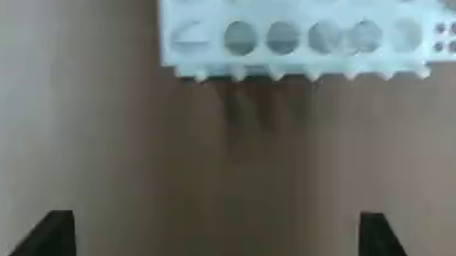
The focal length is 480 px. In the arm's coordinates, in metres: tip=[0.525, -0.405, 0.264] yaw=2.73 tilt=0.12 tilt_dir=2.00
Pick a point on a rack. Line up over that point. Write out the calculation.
Rack: at (326, 13)
Going straight down, the gripper lands at: (212, 59)
Gap right in the picture ≈ 0.073 m
Gap up in the picture ≈ 0.048 m
Picture right, in the arm's axes = (cos(yaw), sin(yaw)) = (cos(2.73), sin(2.73)) = (-0.916, 0.400)
Picture up, in the arm's axes = (-sin(yaw), cos(yaw)) = (-0.400, -0.916)
Move = gap right × picture right + gap up × picture up = 0.073 × (-0.916, 0.400) + 0.048 × (-0.400, -0.916) = (-0.086, -0.015) m
New position = tip + move = (0.525, -0.405) + (-0.086, -0.015) = (0.439, -0.420) m
Length of the move = √((-0.086)² + (-0.015)²) = 0.087 m
Lined up before the move (within 0.02 m)? 0.087 ≥ 0.02, so no
